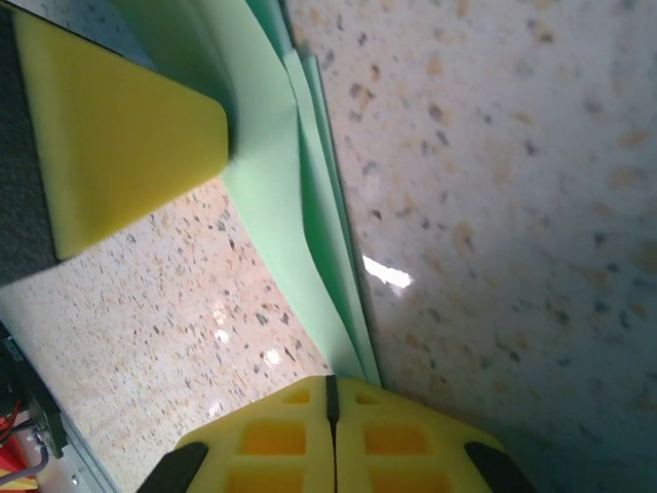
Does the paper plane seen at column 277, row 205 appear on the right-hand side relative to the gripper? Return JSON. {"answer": false}
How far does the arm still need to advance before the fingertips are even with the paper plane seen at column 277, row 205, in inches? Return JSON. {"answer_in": 0.6}
